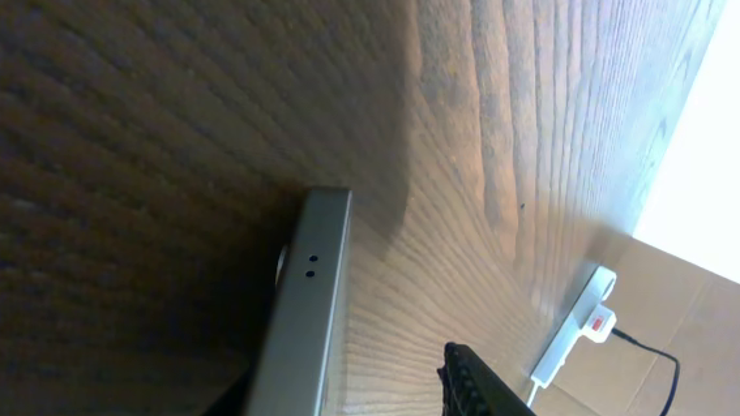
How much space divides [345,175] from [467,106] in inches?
1.73

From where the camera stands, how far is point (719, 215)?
743 mm

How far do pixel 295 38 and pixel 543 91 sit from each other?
11.0 centimetres

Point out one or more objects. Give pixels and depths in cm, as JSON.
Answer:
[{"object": "white socket", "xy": [578, 333], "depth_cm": 62.4}]

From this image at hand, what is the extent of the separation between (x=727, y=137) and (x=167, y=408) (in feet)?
2.358

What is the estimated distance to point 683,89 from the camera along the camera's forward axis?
0.448 metres

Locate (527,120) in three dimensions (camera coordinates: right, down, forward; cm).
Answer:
(5.5, -3.1, 14.8)

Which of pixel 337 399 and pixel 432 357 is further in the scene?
pixel 432 357

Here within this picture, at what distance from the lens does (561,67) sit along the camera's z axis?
0.485 feet

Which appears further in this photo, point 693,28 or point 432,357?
point 693,28

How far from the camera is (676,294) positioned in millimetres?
959

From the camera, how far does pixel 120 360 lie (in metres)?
0.065

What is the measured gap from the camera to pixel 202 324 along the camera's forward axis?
0.243 feet

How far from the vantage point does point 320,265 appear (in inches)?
2.66

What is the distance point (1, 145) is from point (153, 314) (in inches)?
1.28

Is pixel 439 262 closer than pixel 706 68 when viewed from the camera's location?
Yes

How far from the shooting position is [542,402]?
3.282 ft

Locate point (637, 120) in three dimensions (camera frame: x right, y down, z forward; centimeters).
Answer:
(20.3, -6.6, 31.7)
